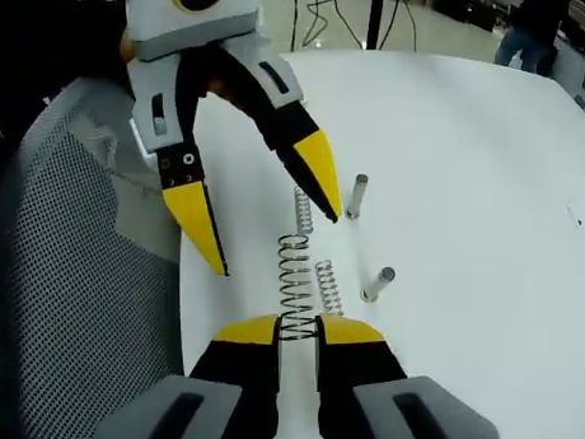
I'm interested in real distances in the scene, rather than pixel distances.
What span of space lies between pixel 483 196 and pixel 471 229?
6.3 cm

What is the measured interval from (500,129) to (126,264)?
594 millimetres

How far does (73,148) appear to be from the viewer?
18.2cm

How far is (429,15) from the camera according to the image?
9.010 ft

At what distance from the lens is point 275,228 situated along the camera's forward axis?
0.274m

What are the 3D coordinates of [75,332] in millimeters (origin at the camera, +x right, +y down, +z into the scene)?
(-170, 94, 147)

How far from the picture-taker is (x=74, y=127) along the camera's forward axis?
181 millimetres

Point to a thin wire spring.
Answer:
[298,261]

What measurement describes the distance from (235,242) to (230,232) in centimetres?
1.3

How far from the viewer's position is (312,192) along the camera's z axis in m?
0.148

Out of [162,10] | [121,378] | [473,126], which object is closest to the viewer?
[162,10]

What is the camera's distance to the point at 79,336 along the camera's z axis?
15.0 centimetres

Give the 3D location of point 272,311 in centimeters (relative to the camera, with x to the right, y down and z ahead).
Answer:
(-1.7, 8.2, 23.1)

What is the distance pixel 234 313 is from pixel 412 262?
178 mm

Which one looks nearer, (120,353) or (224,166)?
(120,353)

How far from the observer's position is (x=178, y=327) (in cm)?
26.2

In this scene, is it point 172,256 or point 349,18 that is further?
point 349,18

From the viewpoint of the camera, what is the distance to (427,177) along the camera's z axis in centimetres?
30.4
